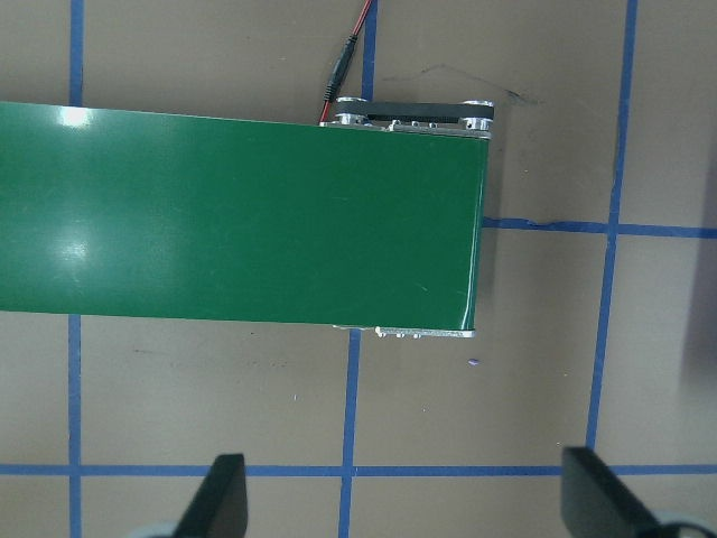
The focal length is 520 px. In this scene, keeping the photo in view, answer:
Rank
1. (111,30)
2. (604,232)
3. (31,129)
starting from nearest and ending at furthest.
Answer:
(31,129) < (111,30) < (604,232)

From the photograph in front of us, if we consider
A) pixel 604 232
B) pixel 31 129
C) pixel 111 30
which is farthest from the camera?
pixel 604 232

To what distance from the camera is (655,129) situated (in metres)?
0.479

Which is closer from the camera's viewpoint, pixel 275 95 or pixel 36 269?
pixel 36 269

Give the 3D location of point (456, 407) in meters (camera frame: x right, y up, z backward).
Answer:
(0.089, -0.132, -0.492)

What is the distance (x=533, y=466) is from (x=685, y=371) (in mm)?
178

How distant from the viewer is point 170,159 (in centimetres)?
37.6

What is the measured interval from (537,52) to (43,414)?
54.2 centimetres

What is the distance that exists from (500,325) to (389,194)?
181 millimetres

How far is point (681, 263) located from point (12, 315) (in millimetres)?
611

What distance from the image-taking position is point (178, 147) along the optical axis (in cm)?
37.6

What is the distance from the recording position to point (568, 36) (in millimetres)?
461

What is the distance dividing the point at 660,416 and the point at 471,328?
257 mm

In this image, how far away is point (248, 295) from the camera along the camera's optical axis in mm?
391

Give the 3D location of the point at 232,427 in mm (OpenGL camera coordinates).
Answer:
(-119, -145, -473)

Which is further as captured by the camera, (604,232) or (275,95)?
(604,232)

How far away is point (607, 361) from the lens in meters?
0.502

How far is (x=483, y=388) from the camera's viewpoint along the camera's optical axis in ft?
1.615

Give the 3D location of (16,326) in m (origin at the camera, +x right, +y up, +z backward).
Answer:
(-0.298, -0.050, -0.444)

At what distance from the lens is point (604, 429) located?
51.0 cm

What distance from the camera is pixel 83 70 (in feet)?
1.393

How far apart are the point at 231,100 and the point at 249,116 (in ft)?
0.064

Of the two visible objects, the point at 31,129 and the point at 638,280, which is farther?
the point at 638,280
